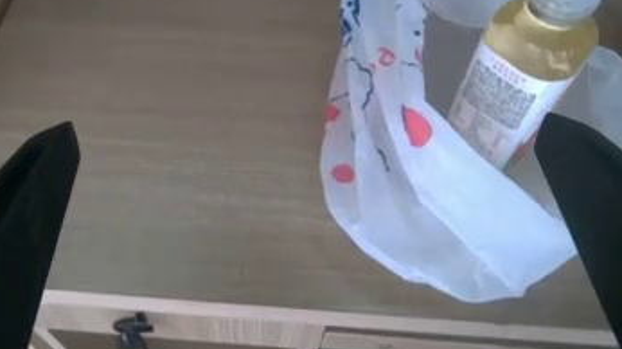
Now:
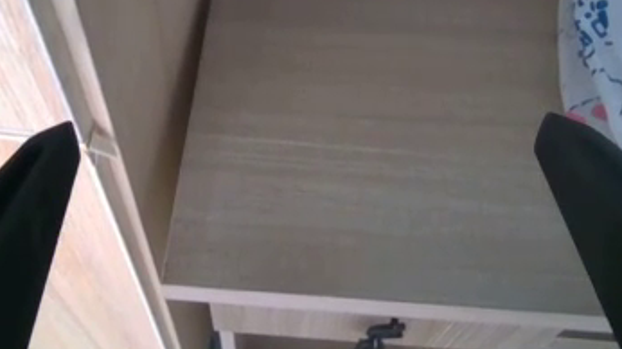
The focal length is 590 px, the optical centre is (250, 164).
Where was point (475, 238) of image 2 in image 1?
[217, 230]
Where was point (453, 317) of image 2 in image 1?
[184, 309]
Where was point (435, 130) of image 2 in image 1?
[205, 123]
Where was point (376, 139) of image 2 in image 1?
[142, 132]
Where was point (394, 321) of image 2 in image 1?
[138, 315]
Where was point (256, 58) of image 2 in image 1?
[43, 53]
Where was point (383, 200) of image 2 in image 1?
[134, 193]
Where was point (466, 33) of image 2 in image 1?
[263, 26]
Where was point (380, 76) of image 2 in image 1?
[163, 70]
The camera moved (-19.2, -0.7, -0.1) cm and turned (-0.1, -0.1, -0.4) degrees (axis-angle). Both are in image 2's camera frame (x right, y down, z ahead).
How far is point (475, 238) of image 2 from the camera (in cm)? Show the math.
Match in image 1: (217, 230)
Lens distortion: small
Corrected for the turn = (217, 230) rotated by (0.1, 0.1, 0.4) degrees = (218, 229)
Disparity in x = 218 - 475 = -257 px
Pixels from centre = 218 - 250 = -32 px
Depth = (focal length * move right - pixels from centre * move ahead) / disparity = (590 * (-19.2) - (-32) * (-0.1)) / (-257) = (-11328 - 3.2) / (-257) = -11331.2 / (-257) = 44.1 cm
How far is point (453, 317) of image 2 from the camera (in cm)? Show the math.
Match in image 1: (184, 309)
Lens distortion: small
Corrected for the turn = (184, 309) rotated by (0.1, 0.1, 0.4) degrees = (184, 307)
Disparity in x = 184 - 453 = -269 px
Pixels from centre = 184 - 250 = -66 px
Depth = (focal length * move right - pixels from centre * move ahead) / disparity = (590 * (-19.2) - (-66) * (-0.1)) / (-269) = (-11328 - 6.6) / (-269) = -11334.6 / (-269) = 42.1 cm
